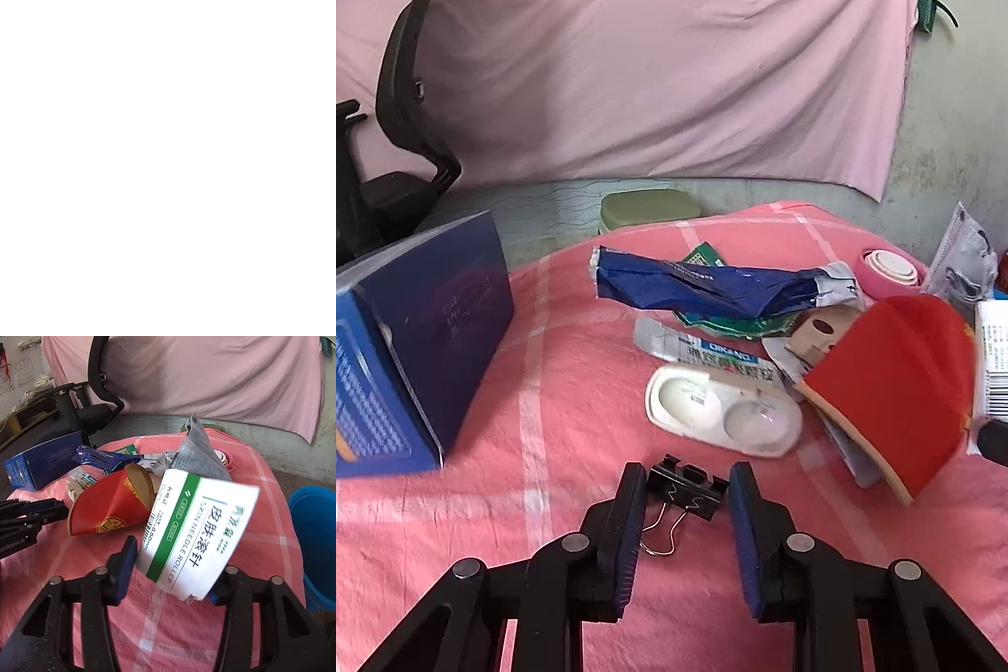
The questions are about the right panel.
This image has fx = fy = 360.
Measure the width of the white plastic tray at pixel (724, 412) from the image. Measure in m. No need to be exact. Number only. 0.03
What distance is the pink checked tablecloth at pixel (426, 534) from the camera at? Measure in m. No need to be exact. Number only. 0.09
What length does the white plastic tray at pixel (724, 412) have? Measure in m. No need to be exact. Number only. 0.06
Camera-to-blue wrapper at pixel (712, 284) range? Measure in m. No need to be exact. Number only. 0.17
